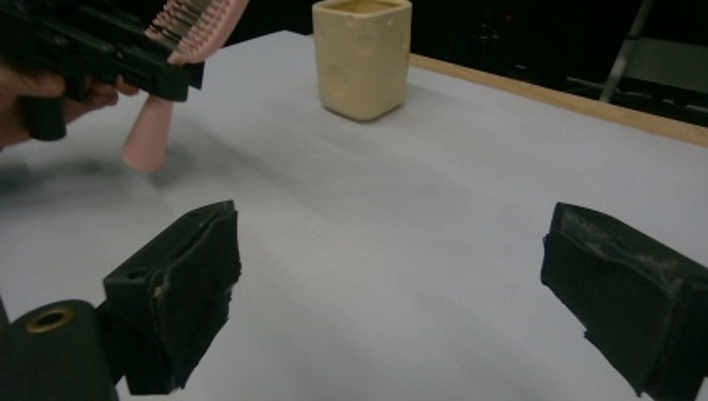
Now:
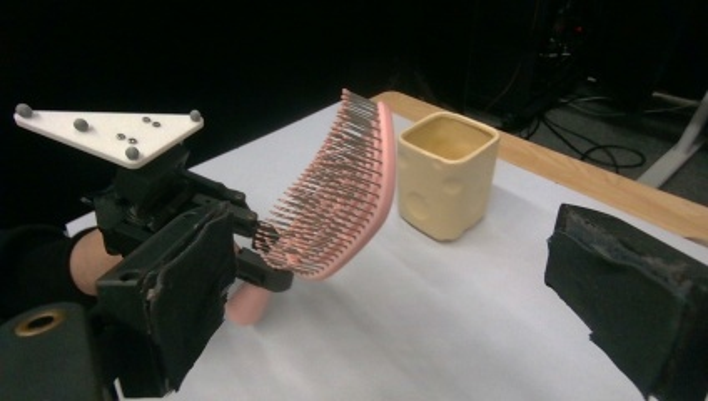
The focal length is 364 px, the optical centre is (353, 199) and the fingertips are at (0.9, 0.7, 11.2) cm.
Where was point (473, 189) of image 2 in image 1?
[389, 58]
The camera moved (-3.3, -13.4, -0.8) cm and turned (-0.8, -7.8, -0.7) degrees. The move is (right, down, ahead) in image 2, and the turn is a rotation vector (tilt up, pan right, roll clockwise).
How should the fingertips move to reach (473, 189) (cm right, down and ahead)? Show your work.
Same point in image 1: (389, 58)
Lens distortion: small
Without the rotation = (389, 58) rotated by (0.8, 7.8, 0.7) degrees = (442, 49)
Shift in y = 49 - 189 = -140 px
Pixels from centre = 49 - 199 = -150 px
Depth = (focal length * move down - pixels from centre * move ahead) / shift = (364 * (-13.4) - (-150) * (-0.8)) / (-140) = (-4877.6 - 120) / (-140) = -4997.6 / (-140) = 35.7 cm
Right of the camera = (x - centre x) * depth / focal length = (473 - 353) * 35.7 / 364 = 11.8 cm
Down from the camera = (y - centre y) * depth / focal length = (189 - 199) * 35.7 / 364 = -1.0 cm
Offset = (right, down, depth) - fingertips = (11.8, -1.0, 35.7) - (0.9, 0.7, 11.2) = (10.9, -1.7, 24.5) cm
Between the fingers? no
